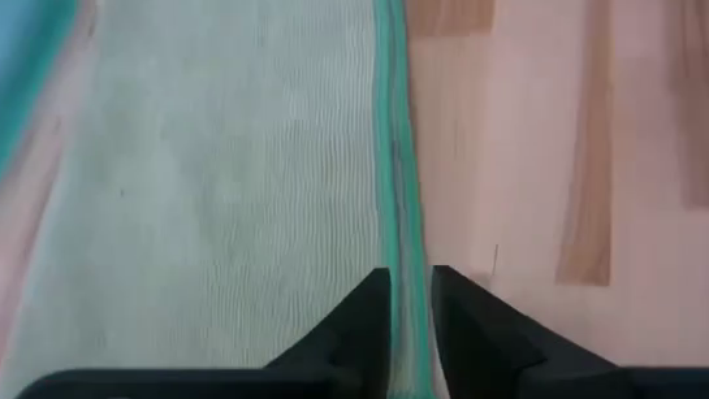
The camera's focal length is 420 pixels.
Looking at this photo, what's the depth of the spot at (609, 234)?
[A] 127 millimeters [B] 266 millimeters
A
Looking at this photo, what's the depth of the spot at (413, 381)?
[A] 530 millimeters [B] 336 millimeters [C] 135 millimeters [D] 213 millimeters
C
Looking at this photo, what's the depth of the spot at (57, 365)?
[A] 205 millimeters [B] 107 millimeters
A
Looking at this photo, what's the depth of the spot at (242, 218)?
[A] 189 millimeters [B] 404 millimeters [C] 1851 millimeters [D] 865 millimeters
A
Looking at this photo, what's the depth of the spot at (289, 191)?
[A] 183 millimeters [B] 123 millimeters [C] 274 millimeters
A
